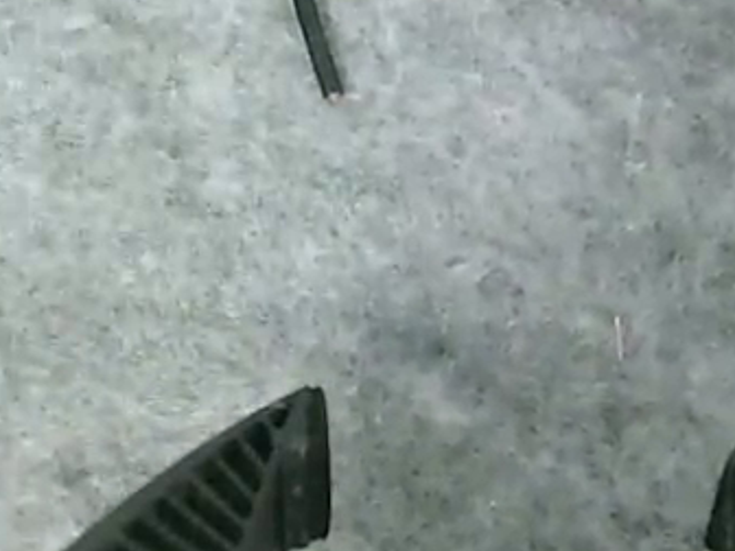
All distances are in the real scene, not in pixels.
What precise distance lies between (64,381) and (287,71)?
2.32 inches

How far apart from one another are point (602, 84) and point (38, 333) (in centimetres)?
9.7

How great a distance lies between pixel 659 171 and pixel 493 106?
2.9 centimetres

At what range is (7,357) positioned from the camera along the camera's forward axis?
0.149m

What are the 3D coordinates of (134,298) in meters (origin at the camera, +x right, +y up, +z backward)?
(-0.035, -0.003, -0.152)

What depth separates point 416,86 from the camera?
0.523 feet

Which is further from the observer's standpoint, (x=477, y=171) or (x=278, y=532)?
(x=477, y=171)

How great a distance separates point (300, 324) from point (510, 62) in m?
0.055

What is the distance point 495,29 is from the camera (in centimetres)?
16.2

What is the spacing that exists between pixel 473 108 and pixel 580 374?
0.046 metres

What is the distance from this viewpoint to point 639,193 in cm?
15.9

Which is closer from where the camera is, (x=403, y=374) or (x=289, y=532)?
(x=289, y=532)

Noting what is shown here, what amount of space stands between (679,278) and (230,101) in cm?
7.7

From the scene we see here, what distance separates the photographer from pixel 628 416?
15.3cm

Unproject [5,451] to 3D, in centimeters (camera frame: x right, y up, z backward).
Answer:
(-5.3, -2.6, -14.7)

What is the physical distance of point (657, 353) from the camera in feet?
0.508

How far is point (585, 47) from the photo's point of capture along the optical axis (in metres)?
0.162

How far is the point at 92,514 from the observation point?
14.7 centimetres

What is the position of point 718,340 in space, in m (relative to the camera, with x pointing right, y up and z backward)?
(0.056, -0.010, -0.156)

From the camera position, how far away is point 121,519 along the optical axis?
0.101 metres
